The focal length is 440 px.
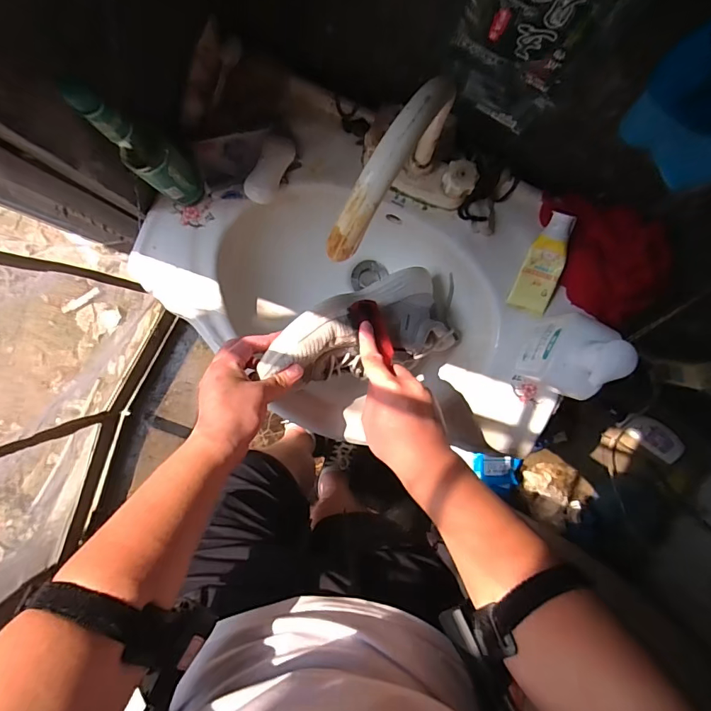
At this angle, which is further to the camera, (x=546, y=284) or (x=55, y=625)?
(x=546, y=284)

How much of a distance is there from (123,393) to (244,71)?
3.127 ft

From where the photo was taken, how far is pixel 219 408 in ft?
1.41

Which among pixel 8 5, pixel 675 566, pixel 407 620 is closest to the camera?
pixel 8 5

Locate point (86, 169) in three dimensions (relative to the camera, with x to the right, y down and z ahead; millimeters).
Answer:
(-273, -189, 447)

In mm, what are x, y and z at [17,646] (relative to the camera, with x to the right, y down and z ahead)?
(-205, 176, 267)

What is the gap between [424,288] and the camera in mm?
607

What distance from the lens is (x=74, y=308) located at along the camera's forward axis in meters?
1.37

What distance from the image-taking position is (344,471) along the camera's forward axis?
47.38 inches

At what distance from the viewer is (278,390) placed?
48.0cm

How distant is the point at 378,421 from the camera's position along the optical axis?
45.5 cm

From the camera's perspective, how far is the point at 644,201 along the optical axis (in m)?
0.49

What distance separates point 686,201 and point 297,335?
0.43 m

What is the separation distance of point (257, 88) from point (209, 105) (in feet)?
0.21

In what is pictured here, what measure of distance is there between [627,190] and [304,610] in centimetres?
55.7

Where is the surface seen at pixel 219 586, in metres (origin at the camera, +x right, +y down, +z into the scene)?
(-0.144, 0.244, 0.466)

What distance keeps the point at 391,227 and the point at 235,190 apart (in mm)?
209

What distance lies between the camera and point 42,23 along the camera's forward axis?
338 mm

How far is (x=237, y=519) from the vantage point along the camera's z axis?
566 millimetres

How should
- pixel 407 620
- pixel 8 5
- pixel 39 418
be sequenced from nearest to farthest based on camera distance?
1. pixel 8 5
2. pixel 407 620
3. pixel 39 418

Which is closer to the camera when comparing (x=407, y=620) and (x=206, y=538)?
(x=407, y=620)

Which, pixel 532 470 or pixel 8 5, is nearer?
pixel 8 5

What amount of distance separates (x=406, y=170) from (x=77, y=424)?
99.1 cm
